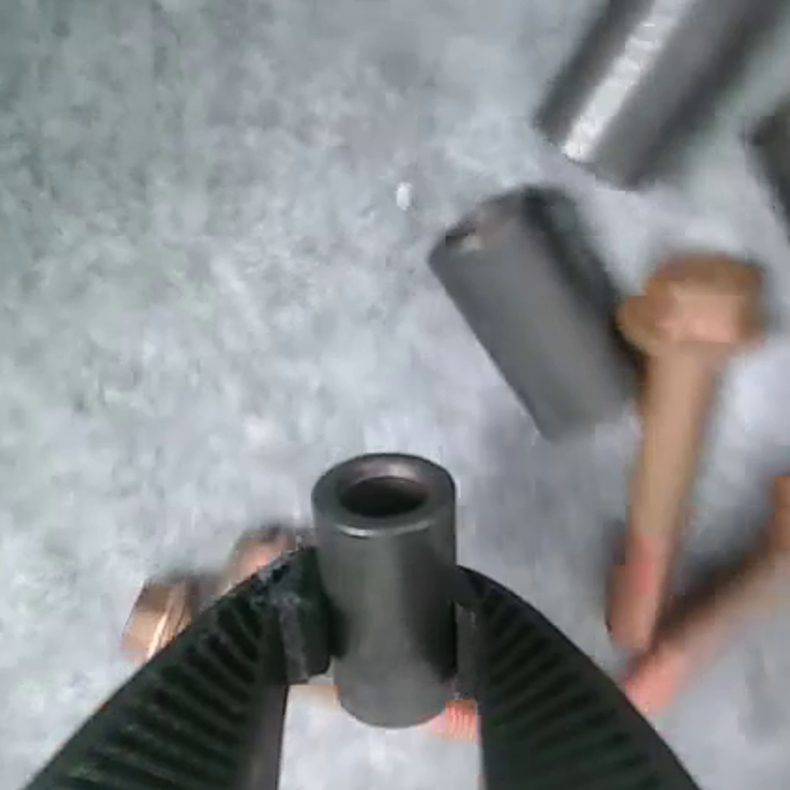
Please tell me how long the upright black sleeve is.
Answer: About 43 mm
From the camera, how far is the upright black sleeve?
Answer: About 109 mm
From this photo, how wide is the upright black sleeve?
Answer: About 18 mm
